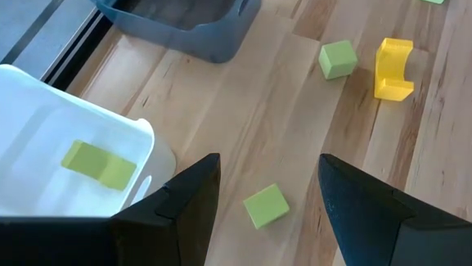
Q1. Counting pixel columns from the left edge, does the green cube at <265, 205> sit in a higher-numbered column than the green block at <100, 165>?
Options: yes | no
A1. yes

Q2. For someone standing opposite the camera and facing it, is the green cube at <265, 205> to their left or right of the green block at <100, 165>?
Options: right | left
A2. left

